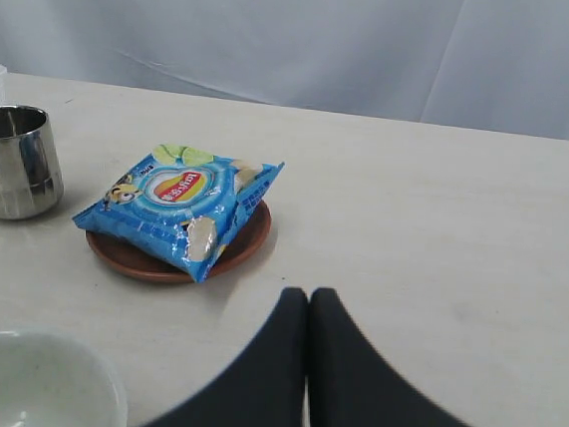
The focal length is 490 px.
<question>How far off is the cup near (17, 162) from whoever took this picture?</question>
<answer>The depth is 0.416 meters.</answer>
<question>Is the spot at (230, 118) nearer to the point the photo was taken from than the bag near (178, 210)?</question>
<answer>no</answer>
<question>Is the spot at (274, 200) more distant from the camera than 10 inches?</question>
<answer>yes</answer>
